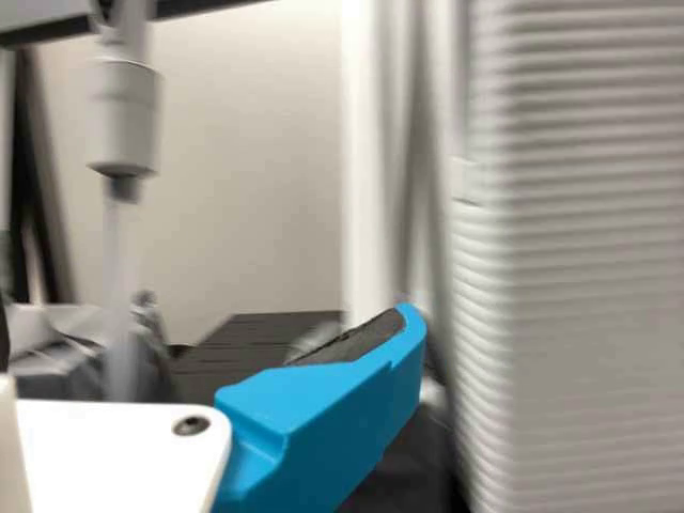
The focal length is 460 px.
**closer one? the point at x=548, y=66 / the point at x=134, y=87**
The point at x=548, y=66.

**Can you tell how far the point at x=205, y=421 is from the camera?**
2.6 inches.

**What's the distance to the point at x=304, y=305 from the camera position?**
34.9 inches.

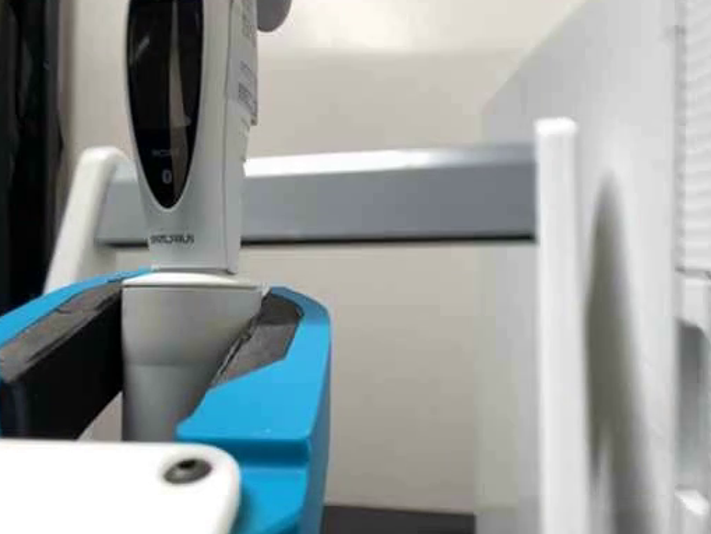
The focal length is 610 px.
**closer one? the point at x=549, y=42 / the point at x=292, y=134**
The point at x=549, y=42.

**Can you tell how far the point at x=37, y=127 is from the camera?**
41.5 inches.

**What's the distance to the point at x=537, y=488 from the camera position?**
15.6 inches.

